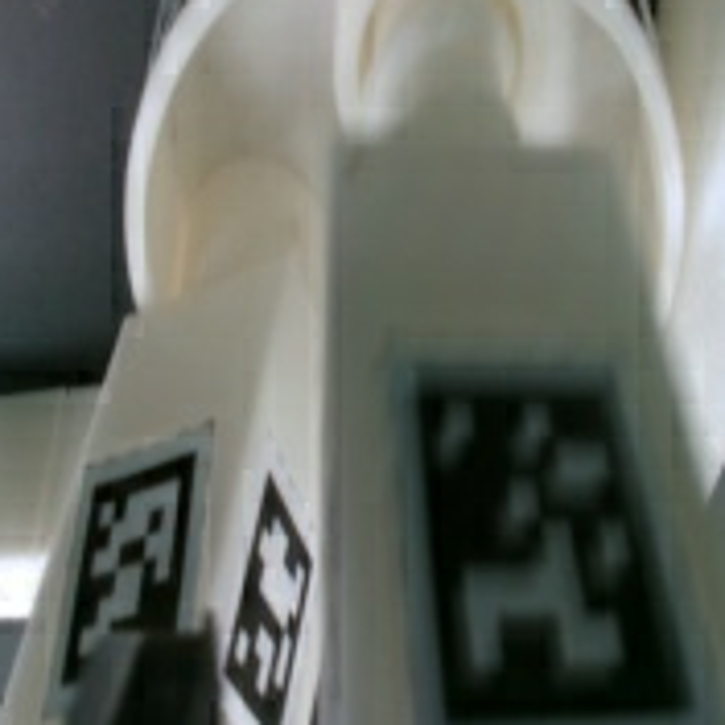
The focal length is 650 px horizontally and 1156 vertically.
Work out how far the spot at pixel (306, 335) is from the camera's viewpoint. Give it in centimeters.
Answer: Roughly 12.4 cm
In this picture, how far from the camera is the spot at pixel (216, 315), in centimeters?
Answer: Roughly 12.0 cm
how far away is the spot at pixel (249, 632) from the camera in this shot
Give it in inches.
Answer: Roughly 4.3 in
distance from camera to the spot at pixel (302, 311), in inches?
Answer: Roughly 4.9 in
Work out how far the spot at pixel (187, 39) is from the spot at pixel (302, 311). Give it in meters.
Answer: Roughly 0.037 m
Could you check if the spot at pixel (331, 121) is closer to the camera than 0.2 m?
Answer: Yes
